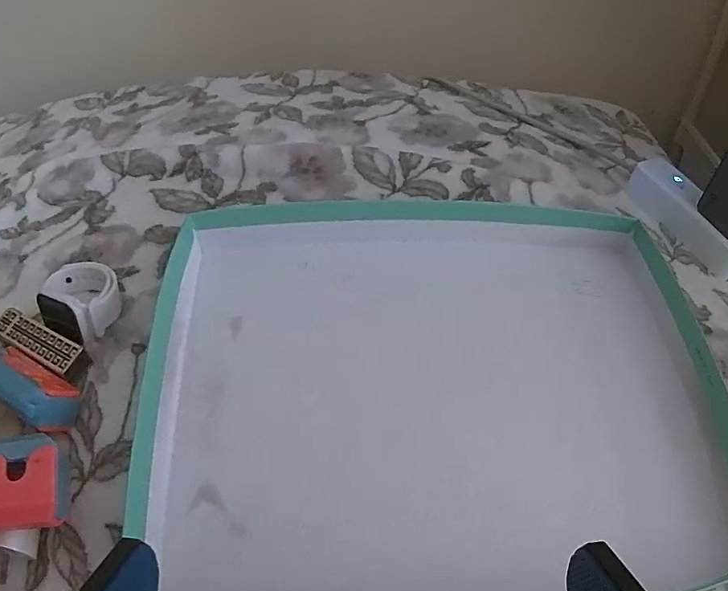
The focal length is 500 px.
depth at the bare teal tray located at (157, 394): 0.208 metres
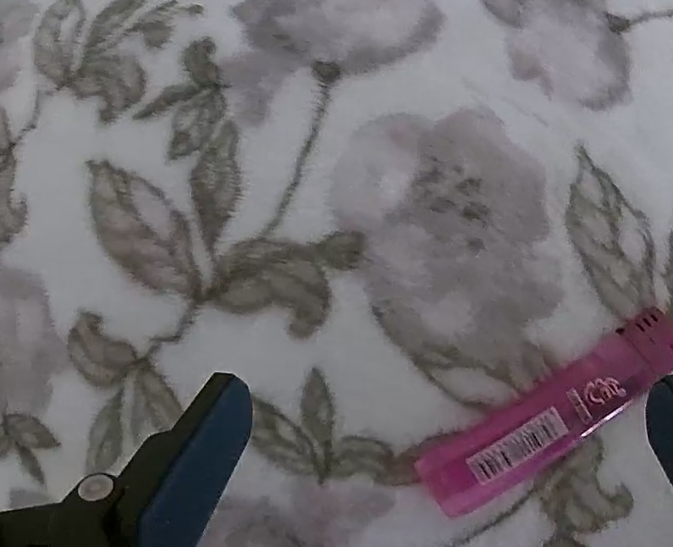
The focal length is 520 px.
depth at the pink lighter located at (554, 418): 0.119 metres
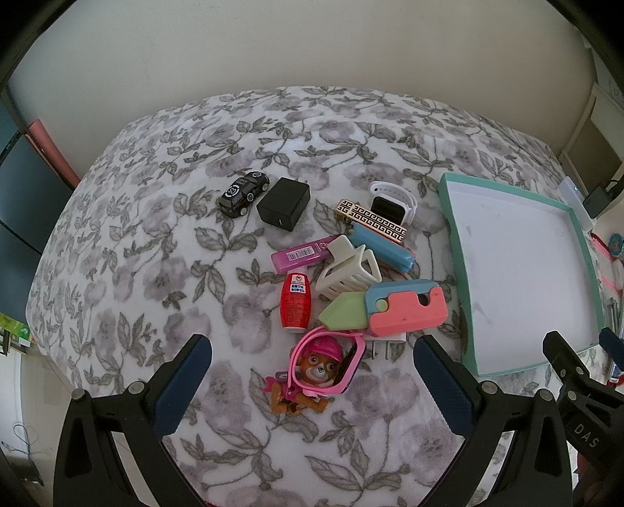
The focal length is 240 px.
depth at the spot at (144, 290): 0.249 metres
